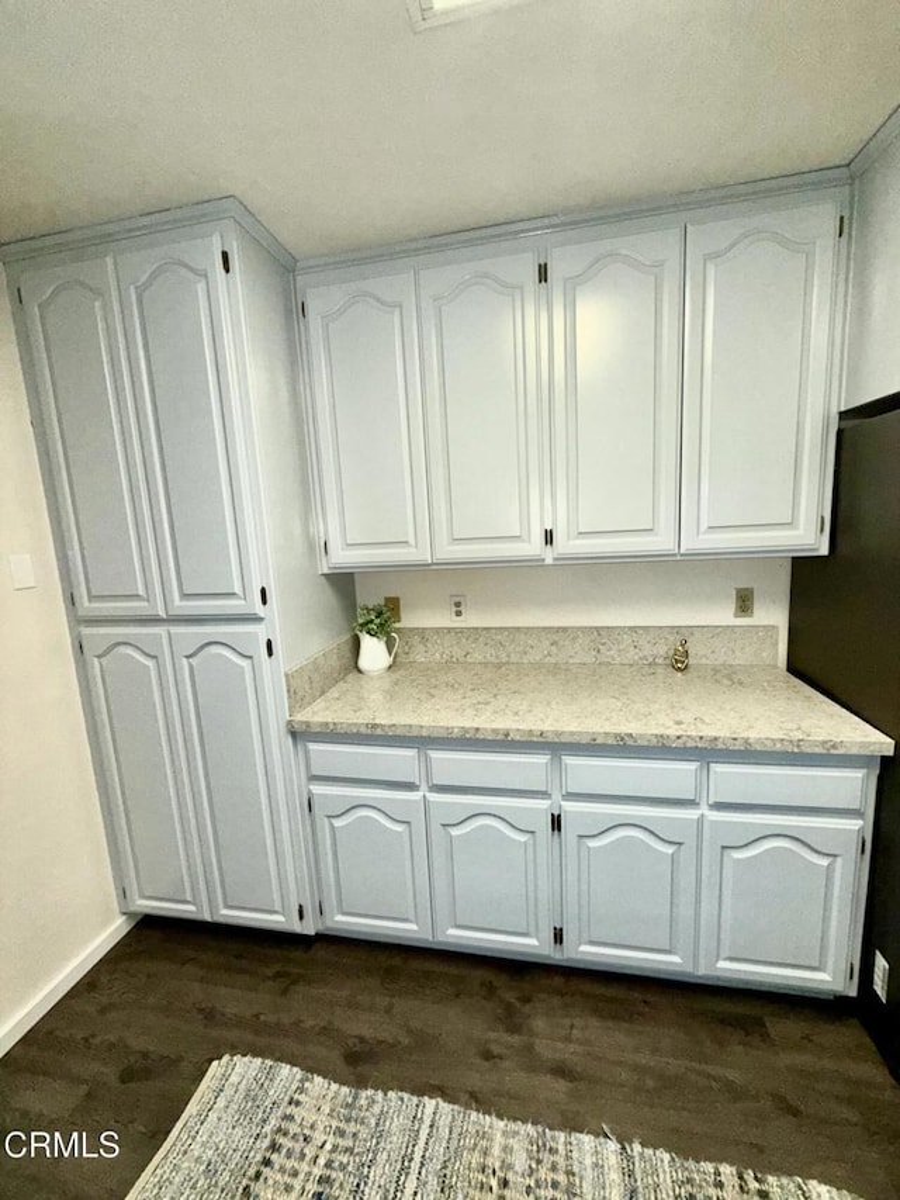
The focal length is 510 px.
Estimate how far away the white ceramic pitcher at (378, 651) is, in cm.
208.8
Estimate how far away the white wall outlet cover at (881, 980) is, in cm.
137.8
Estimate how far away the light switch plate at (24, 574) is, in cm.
166.1
